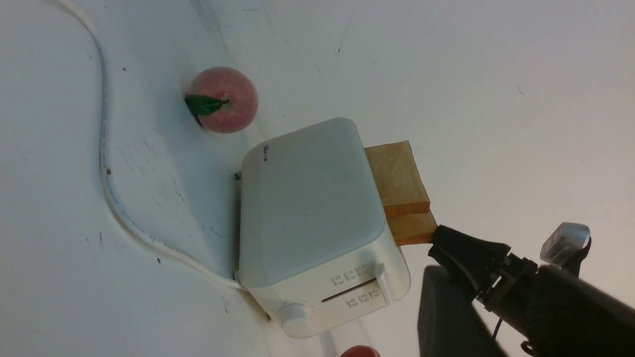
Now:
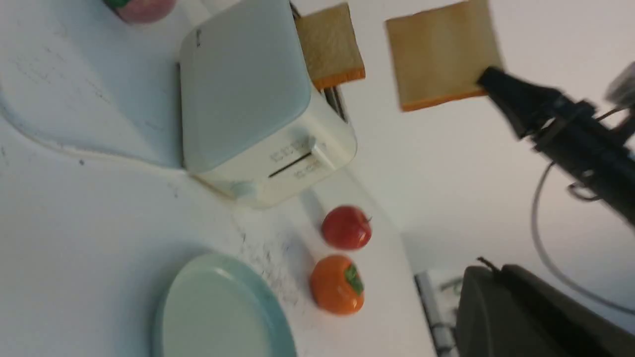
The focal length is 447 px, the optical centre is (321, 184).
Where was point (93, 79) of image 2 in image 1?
[175, 178]
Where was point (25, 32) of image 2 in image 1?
[131, 123]
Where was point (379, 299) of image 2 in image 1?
out of view
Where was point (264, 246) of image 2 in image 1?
out of view
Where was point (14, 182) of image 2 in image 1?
[104, 272]
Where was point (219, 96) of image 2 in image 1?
[285, 211]
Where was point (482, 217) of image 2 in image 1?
out of view
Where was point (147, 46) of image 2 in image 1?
[215, 155]
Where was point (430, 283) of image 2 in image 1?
out of view
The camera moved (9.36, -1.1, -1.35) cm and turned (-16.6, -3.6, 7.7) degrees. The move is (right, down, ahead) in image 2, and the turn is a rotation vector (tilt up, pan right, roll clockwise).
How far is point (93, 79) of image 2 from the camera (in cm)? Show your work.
Match in image 1: (175, 178)
Lens distortion: small
Without the rotation = (175, 178) rotated by (16.6, 3.6, -7.7) degrees = (192, 65)
Shift in x = 192 − 93 = 99 px
Pixels from centre = 192 − 321 = -129 px
Depth = (focal length × move right − pixels from centre × move ahead) ÷ shift = (447 × 9.36 − (-129) × (-1.35)) ÷ 99 = (4183.92 − 174.15) ÷ 99 = 4009.77 ÷ 99 = 40.5 cm
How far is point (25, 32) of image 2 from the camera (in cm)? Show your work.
Match in image 1: (131, 123)
Lens distortion: small
Without the rotation = (131, 123) rotated by (16.6, 3.6, -7.7) degrees = (135, 12)
Shift in x = 135 − 25 = 110 px
Pixels from centre = 135 − 321 = -186 px
Depth = (focal length × move right − pixels from centre × move ahead) ÷ shift = (447 × 9.36 − (-186) × (-1.35)) ÷ 110 = (4183.92 − 251.1) ÷ 110 = 3932.82 ÷ 110 = 35.8 cm
